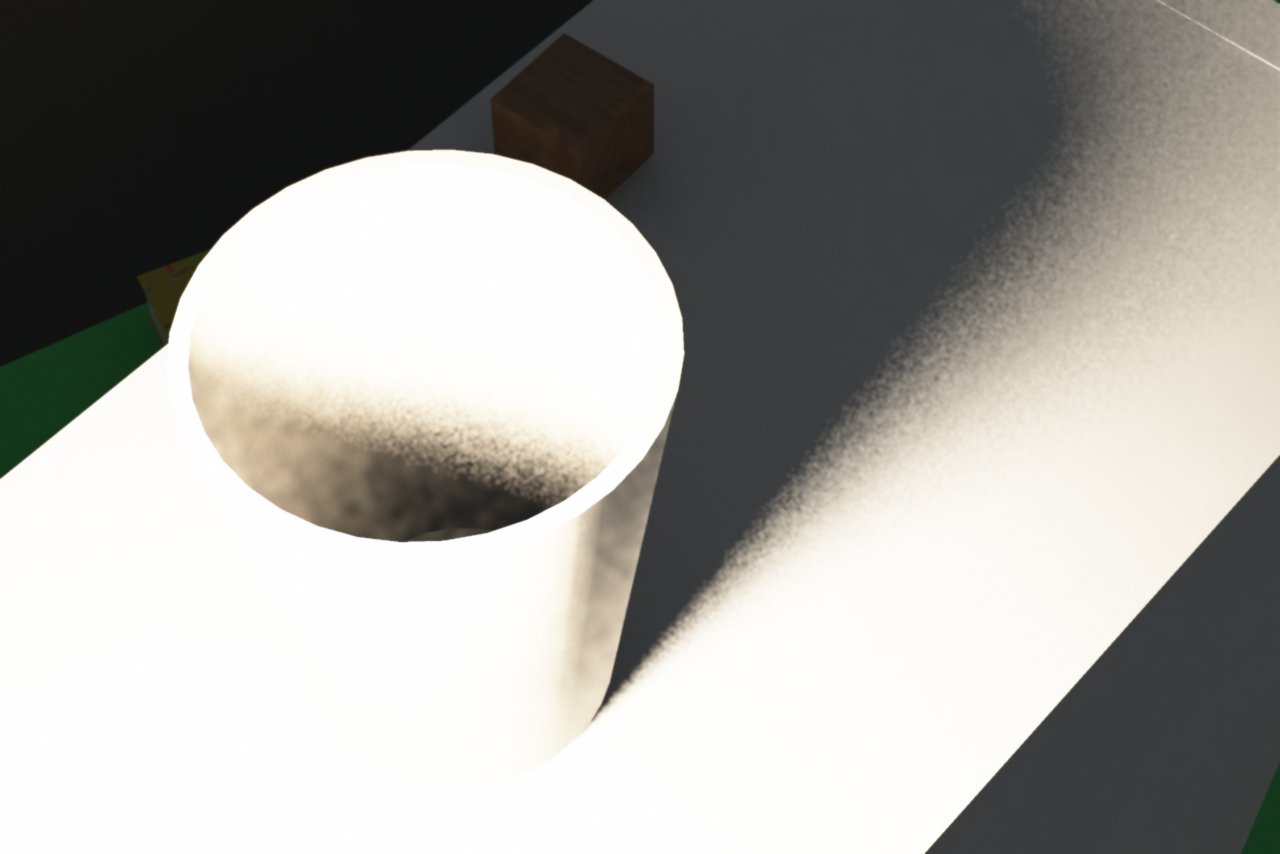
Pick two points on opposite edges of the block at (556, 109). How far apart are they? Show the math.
Actual span ~ 3.3 cm
Edge pixels: (509, 82), (645, 160)
Apparent span = sqrt((645 - 509)**2 + (160 - 82)**2) = 157 px
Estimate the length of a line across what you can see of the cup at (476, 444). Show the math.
Actual span ~ 7.3 cm
Edge pixels: (247, 561), (682, 340)
Apparent span = sqrt((682 - 247)**2 + (561 - 340)**2) = 488 px
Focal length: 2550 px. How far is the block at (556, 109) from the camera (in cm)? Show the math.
Depth = focal length * actual span / apparent span = 2550 * 3.3 / 157 = 53.6 cm
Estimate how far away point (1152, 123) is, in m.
0.524
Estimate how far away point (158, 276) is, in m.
1.212
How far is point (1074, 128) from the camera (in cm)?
52.3
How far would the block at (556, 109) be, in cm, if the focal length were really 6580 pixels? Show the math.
Depth = focal length * actual span / apparent span = 6580 * 3.3 / 157 = 138.3 cm
